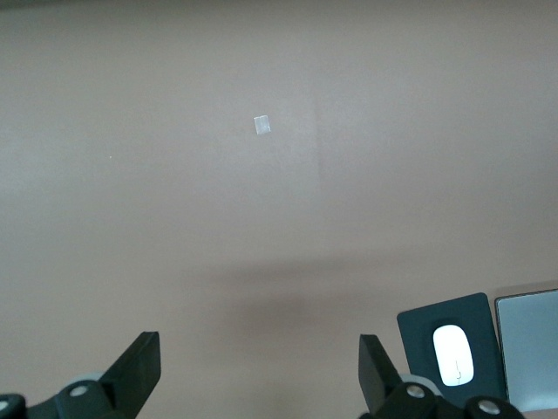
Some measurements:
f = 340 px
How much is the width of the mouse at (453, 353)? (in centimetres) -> Approximately 5.8 centimetres
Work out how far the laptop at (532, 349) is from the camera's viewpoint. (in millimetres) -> Approximately 592 millimetres
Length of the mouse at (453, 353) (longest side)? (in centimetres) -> Approximately 11.1 centimetres
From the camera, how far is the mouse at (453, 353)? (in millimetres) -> Approximately 586 millimetres
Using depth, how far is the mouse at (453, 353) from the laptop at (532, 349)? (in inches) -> Approximately 5.6 inches
